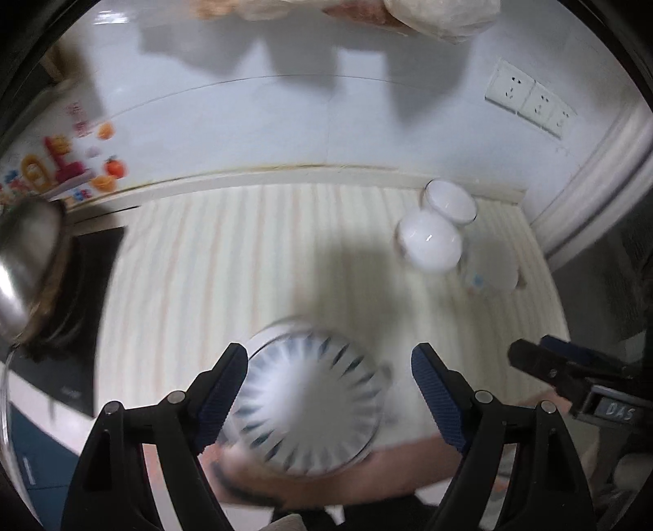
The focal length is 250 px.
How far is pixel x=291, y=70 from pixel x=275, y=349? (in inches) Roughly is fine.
about 16in

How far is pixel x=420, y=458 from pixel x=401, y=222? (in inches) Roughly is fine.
about 16in

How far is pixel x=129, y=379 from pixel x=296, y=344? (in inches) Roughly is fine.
about 12in

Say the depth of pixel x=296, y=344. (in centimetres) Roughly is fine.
about 31cm

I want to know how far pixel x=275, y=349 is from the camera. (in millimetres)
about 314mm

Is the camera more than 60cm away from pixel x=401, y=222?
no

